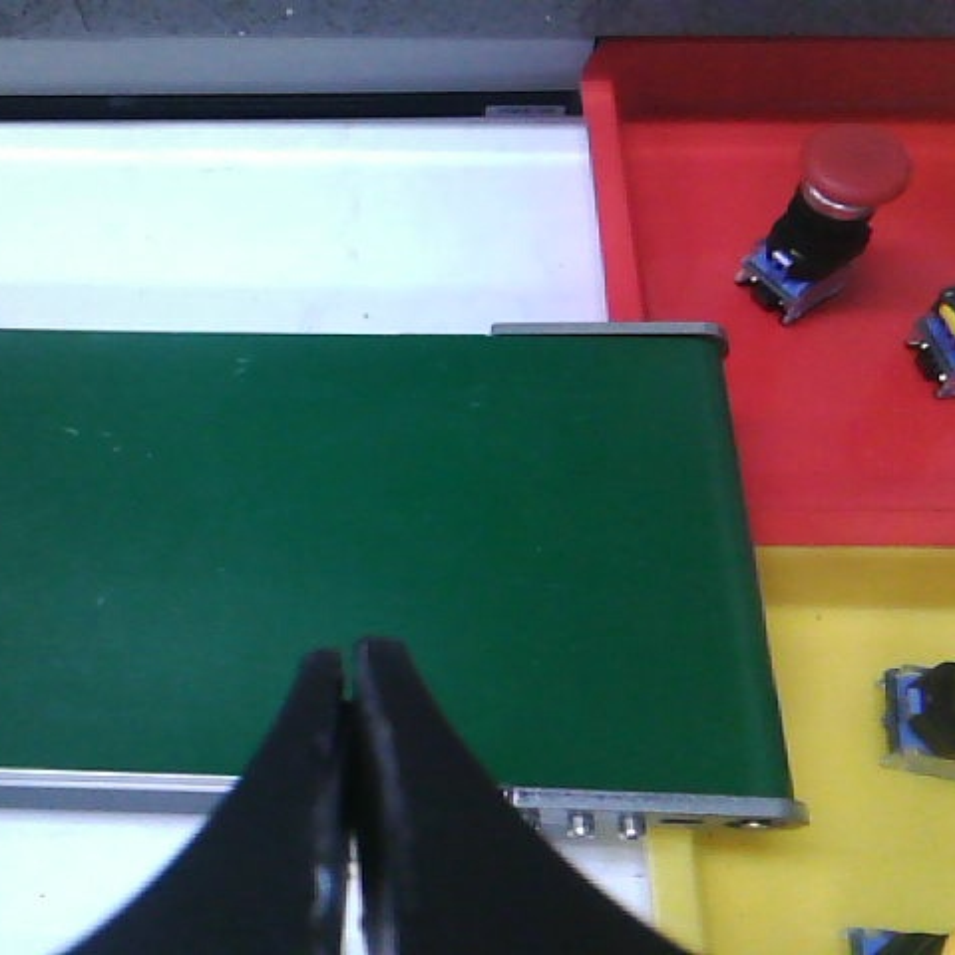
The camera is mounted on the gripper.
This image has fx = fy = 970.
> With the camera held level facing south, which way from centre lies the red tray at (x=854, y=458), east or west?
West
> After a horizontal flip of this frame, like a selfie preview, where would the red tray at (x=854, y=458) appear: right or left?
Left
